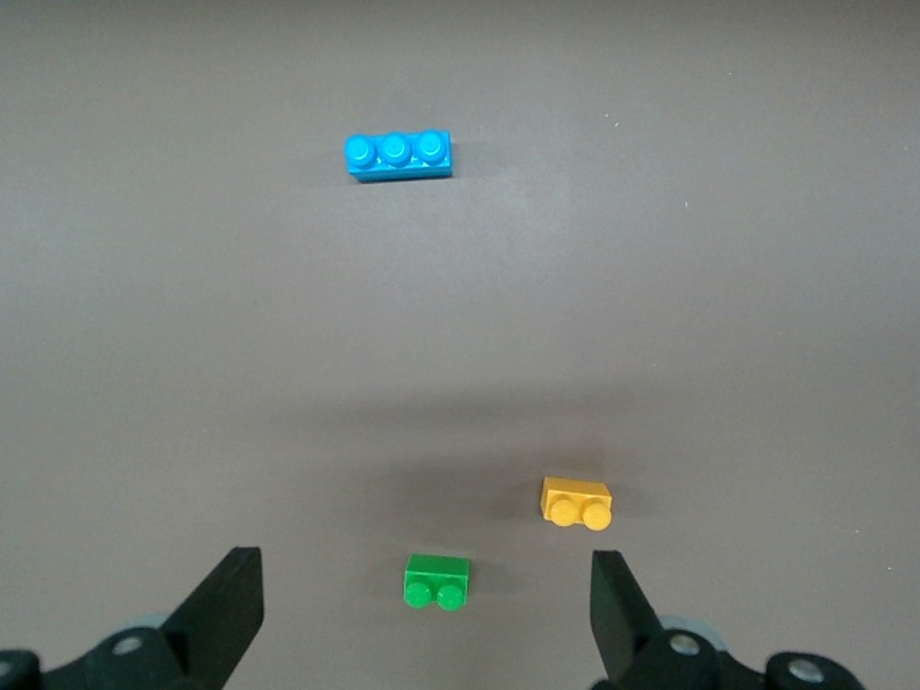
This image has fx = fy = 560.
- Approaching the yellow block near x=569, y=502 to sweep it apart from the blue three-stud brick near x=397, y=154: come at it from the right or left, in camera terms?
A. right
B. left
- B
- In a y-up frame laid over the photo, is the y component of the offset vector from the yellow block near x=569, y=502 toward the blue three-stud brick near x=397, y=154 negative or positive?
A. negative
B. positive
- B
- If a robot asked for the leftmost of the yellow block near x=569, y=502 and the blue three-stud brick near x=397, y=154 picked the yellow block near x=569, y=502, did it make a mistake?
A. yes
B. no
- A
